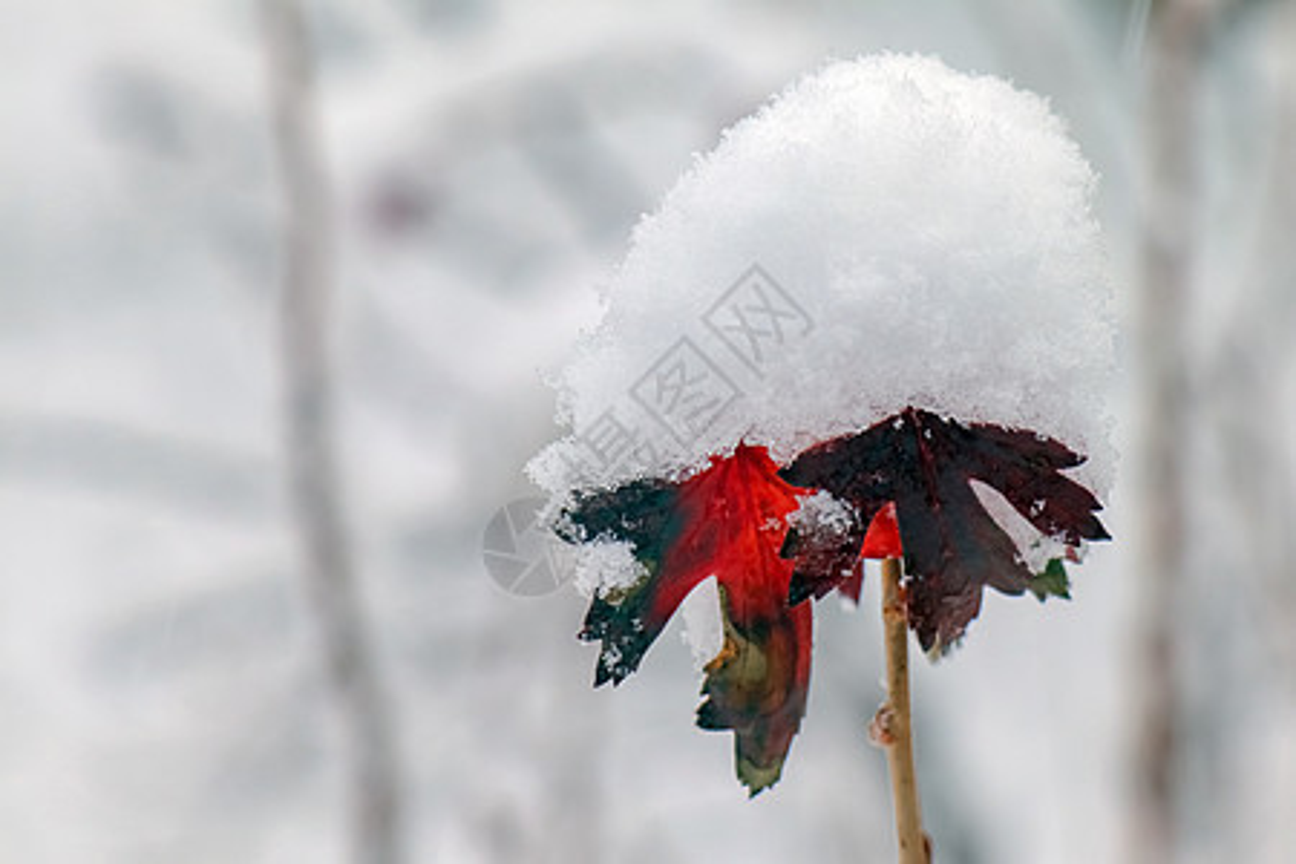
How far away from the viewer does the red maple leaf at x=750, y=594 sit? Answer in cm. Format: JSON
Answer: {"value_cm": 26}
